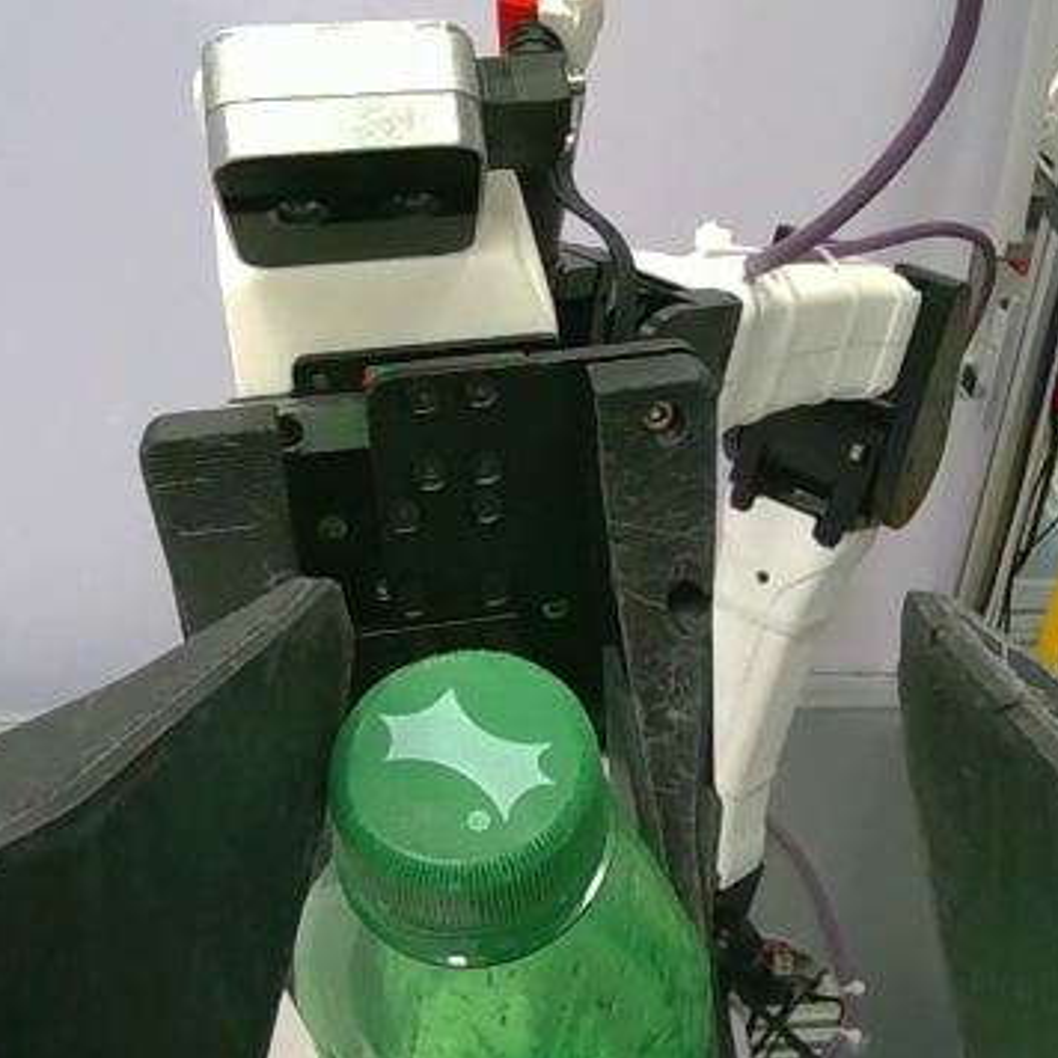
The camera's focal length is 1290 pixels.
- Judging by the image, how wide do you think the green cap at 465,762 is? Round it. Answer in a sentence.
- That'd be about 1 in.
- Estimate depth: the green cap at 465,762. Round it. Tell me briefly.
- Looks like 5 in.
- How much distance lies between the bottle at 500,952 and the green cap at 465,762, point to point? Round it. Answer in a sentence.
- It comes to 1 in.
